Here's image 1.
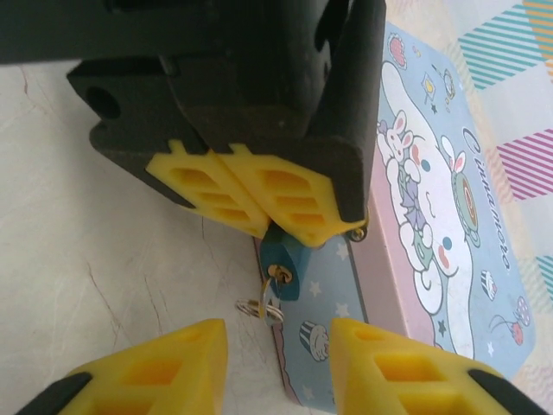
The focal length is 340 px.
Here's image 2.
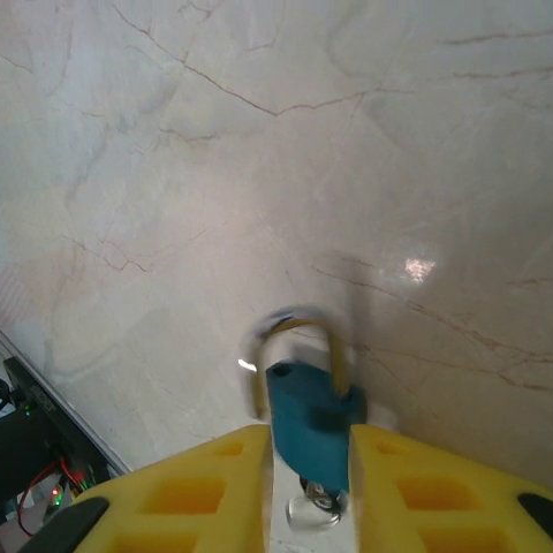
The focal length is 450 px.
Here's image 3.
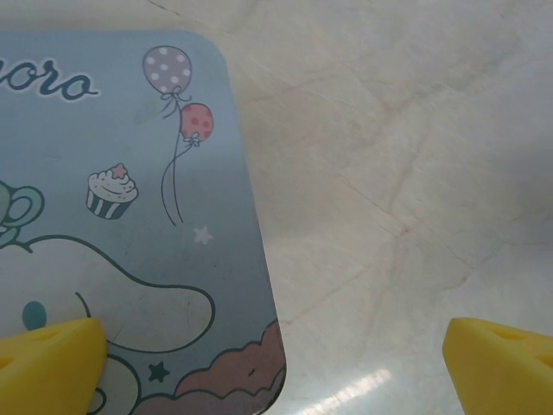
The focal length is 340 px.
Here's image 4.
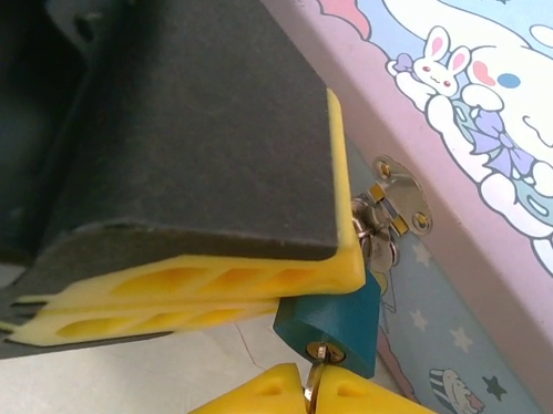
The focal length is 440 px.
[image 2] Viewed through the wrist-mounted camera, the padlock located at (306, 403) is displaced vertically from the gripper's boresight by 5 mm up.
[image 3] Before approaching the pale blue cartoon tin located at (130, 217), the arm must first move 41 mm to the left and 27 mm up.
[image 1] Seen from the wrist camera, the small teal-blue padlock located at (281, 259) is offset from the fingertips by 1 mm to the right.
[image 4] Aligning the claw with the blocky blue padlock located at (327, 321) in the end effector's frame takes 3 mm to the right and 19 mm up.
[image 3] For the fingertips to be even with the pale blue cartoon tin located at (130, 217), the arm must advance 19 mm.
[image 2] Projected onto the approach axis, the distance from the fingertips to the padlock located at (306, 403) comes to 8 mm.
